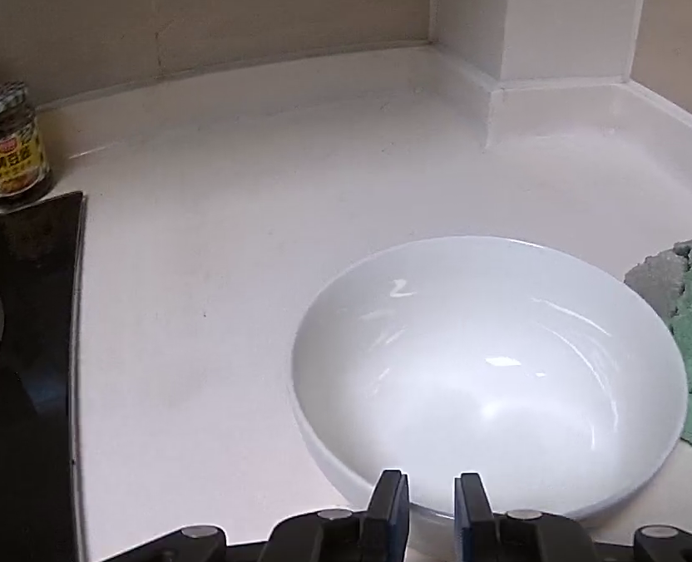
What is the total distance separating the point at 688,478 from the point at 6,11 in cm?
65.4

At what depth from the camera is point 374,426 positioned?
11.32 inches

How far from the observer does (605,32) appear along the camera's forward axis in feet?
1.714

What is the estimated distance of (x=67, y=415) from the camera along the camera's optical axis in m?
0.309

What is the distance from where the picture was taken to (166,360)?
1.140 feet

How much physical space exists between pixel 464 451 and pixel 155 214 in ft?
1.055

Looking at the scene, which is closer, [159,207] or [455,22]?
[159,207]

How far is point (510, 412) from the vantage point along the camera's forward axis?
0.293 meters

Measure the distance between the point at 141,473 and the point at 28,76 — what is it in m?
0.443

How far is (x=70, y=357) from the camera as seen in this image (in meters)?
0.346

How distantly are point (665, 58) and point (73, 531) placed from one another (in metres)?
0.591

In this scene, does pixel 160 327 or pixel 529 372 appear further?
pixel 160 327

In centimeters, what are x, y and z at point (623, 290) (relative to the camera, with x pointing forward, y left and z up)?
(26.4, -12.6, -0.2)

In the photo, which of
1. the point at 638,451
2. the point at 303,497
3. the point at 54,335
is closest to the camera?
the point at 638,451

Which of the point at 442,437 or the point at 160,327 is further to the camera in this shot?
the point at 160,327

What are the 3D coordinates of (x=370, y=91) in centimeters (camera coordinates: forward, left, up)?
(64.8, -2.2, 20.4)

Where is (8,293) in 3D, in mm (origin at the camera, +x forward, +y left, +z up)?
(402, 246, -2)

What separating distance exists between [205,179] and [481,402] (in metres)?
0.327

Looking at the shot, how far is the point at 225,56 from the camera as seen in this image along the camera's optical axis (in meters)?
0.591

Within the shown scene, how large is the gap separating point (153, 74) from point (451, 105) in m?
0.305

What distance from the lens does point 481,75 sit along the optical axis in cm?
55.2

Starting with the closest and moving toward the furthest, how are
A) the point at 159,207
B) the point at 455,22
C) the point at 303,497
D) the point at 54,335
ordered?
the point at 303,497 → the point at 54,335 → the point at 159,207 → the point at 455,22

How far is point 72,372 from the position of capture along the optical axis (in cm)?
33.9
